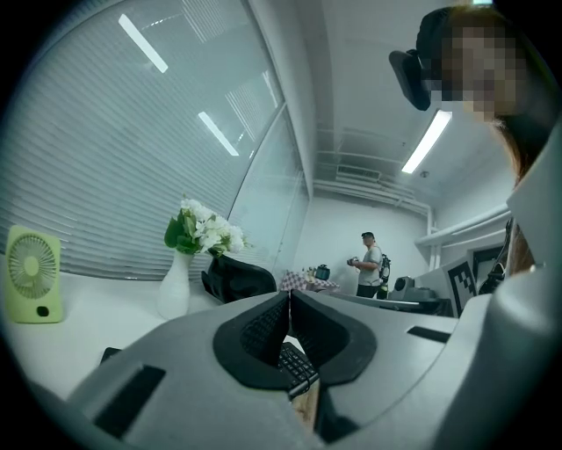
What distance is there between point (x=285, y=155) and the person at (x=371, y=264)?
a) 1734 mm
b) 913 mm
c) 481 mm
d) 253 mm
a) 1734 mm

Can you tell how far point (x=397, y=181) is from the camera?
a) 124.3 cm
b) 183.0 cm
b) 183.0 cm

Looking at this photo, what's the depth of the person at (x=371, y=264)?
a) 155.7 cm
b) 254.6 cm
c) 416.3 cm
a) 155.7 cm

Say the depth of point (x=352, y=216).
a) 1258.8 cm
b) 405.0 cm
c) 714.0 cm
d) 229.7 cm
d) 229.7 cm

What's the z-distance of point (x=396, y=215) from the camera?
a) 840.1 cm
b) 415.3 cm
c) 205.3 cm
c) 205.3 cm

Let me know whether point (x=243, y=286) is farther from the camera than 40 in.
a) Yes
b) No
b) No

